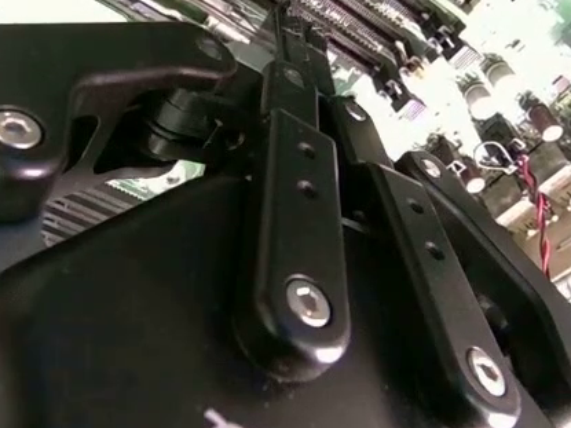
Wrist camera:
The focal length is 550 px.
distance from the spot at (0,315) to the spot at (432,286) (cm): 6
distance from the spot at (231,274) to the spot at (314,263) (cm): 1
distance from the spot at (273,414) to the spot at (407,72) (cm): 12
